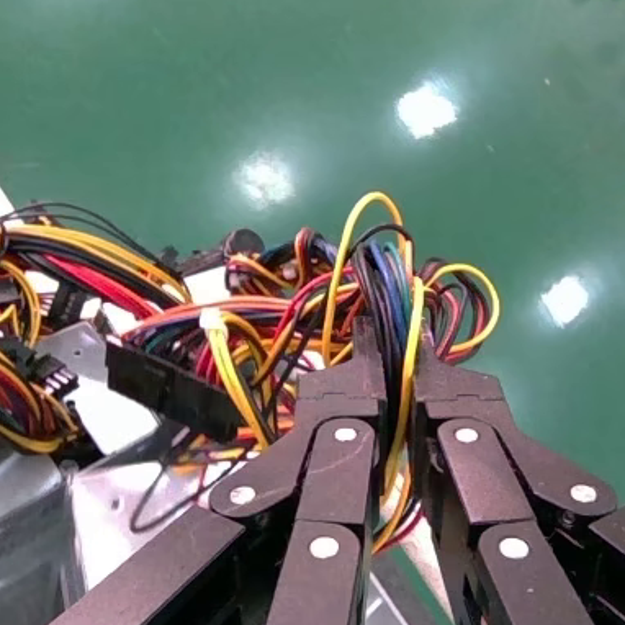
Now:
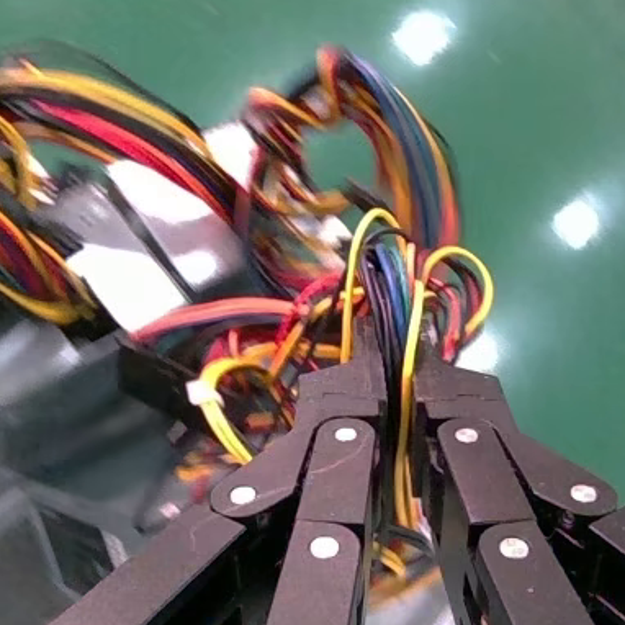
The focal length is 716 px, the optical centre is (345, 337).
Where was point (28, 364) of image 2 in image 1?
[19, 486]
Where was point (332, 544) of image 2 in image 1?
on the gripper
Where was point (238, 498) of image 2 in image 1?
on the gripper
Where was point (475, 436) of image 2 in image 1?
on the gripper
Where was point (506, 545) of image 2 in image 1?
on the gripper
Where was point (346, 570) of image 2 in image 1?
on the gripper
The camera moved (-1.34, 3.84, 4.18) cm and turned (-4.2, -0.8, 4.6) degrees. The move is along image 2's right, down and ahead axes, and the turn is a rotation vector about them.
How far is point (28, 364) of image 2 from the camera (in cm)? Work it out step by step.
Match in image 1: (19, 486)
Lens distortion: small
Corrected for the turn = (19, 486) rotated by (4.2, 0.8, -4.6) degrees = (46, 456)
Shift in y = 456 − 364 = 92 px
Pixels from centre = 456 − 337 = 119 px
Depth = (focal length × move down − pixels from centre × move ahead) ÷ shift = (716 × 3.84 − 119 × 4.18) ÷ 92 = (2749.44 − 497.42) ÷ 92 = 2252.02 ÷ 92 = 24.5 cm
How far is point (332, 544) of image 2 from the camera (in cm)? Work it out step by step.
Match in image 1: it moves with the camera, so can't triangulate
Depth ≈ 8.9 cm
